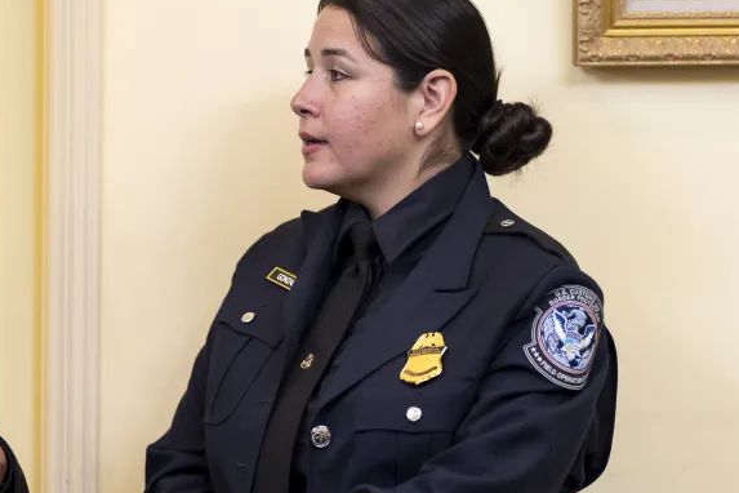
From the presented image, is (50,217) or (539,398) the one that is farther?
(50,217)

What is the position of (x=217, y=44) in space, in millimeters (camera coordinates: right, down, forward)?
(-314, -417, 3012)

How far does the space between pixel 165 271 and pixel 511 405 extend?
3.71 feet

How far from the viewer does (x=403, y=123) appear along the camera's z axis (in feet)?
7.63

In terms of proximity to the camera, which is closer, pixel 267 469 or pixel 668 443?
pixel 267 469

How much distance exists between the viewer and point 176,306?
304cm

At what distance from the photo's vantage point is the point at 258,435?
2242 millimetres

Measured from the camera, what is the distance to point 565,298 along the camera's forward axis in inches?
86.4

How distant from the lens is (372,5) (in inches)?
92.2

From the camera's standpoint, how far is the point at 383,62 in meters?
2.32

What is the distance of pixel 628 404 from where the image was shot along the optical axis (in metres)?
3.04

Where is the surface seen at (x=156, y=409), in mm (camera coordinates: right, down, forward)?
(-440, 336, 3050)

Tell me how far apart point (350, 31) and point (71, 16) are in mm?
875

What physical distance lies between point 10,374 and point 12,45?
0.63 metres

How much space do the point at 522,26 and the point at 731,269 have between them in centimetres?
65

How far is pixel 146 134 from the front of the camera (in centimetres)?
302

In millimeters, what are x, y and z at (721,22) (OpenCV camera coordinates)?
(705, -449, 2966)

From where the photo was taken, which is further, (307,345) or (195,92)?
(195,92)

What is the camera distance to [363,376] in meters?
2.17

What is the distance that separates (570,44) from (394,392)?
44.2 inches

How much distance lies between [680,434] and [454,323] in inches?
40.6
